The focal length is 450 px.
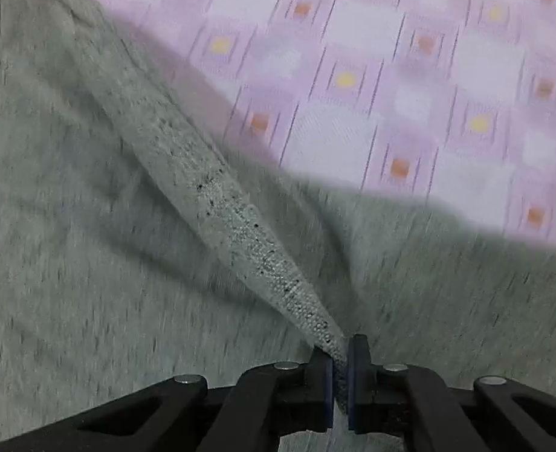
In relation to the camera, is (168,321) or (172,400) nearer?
(172,400)

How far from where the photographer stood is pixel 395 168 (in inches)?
9.46

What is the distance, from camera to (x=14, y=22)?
25.6cm

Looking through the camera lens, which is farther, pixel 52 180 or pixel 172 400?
pixel 52 180

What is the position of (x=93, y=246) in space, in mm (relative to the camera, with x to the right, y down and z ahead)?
(-92, 9, 215)

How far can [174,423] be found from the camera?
78mm

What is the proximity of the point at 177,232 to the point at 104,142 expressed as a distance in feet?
0.210

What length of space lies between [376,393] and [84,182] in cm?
18.3

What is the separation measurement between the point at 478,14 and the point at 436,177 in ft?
0.409

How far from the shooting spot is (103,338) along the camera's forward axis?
216mm

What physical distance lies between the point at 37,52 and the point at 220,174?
0.170m

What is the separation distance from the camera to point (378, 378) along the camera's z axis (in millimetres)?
104

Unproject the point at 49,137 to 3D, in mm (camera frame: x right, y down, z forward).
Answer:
(-129, -50, 232)

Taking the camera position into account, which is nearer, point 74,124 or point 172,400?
point 172,400

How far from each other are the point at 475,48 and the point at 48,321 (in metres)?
0.298

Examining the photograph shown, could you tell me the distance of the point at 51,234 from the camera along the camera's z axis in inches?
8.93

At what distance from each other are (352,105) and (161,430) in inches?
8.46

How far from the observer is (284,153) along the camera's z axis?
25.0 cm

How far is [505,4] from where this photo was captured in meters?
0.260

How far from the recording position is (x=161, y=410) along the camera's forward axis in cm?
8.3

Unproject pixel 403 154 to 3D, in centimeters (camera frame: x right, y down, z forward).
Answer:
(6.8, -3.9, 24.2)
